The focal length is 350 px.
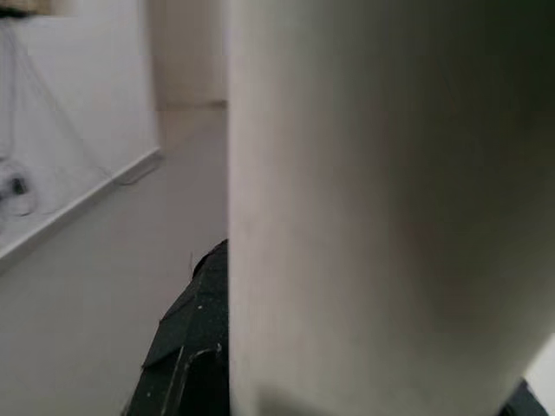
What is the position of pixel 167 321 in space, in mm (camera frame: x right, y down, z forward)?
(-23, 24, 72)

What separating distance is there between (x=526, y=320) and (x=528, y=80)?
0.118 ft

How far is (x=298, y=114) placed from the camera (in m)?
0.047

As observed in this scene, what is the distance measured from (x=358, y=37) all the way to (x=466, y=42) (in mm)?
12

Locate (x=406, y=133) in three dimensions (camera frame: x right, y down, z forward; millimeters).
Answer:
(16, -9, 44)

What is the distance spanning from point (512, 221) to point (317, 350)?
0.035 metres

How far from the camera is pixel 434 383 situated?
5.9 cm

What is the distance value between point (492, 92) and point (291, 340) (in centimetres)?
4.7

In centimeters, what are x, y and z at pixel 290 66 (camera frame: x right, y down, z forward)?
(0.1, -1.8, 4.6)

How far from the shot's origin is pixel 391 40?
42 mm

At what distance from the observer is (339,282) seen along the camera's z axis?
52 millimetres

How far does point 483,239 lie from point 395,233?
1.2 centimetres

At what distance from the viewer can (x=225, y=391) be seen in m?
0.064

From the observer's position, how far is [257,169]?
0.173 ft

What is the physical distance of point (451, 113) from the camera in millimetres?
43

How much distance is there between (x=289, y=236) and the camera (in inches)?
2.08

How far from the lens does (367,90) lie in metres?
0.044

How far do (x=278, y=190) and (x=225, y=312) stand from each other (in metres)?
0.030
